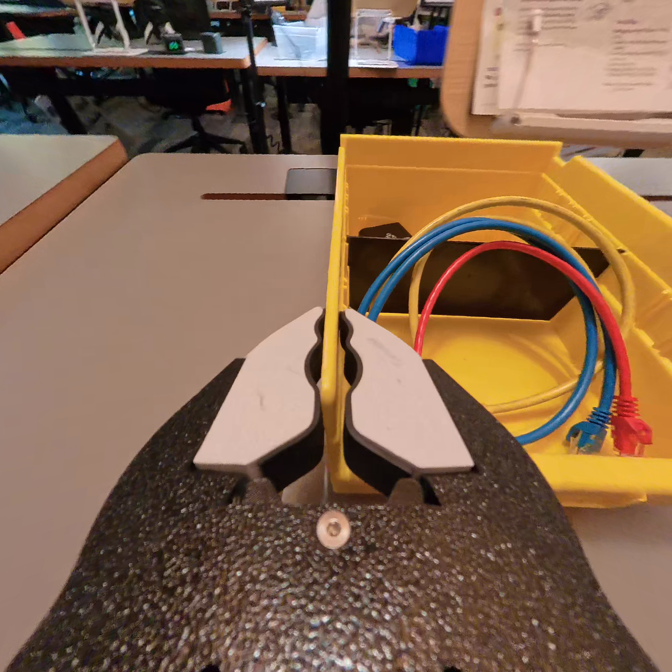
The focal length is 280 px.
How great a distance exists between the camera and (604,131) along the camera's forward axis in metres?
0.304

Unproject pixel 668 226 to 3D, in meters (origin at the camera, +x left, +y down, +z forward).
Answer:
(-0.202, -0.067, 0.171)

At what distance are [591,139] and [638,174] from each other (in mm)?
296

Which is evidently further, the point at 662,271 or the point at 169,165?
the point at 169,165

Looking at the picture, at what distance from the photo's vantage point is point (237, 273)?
0.296 meters

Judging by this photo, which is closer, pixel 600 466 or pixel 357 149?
pixel 600 466

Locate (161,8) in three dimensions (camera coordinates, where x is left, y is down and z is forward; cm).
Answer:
(82.8, -155.1, 133.4)

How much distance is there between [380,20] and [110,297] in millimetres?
1788

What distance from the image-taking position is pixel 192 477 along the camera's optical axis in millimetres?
61

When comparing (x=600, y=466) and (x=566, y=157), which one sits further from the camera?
(x=566, y=157)

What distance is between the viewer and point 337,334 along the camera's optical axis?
12.1cm

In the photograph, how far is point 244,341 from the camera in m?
0.239

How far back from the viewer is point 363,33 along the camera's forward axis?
1331 mm

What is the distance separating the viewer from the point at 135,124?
2.593 metres

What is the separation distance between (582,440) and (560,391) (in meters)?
0.030

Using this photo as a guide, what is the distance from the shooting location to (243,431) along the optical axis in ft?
0.230

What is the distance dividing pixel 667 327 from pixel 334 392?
205 millimetres

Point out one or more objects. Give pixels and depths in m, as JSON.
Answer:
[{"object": "grey table", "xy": [163, 272], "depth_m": 0.294}, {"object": "clipboard", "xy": [462, 72], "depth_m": 0.301}, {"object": "black divider", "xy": [491, 280], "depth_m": 0.220}, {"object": "yellow bin", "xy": [447, 154], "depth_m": 0.283}]
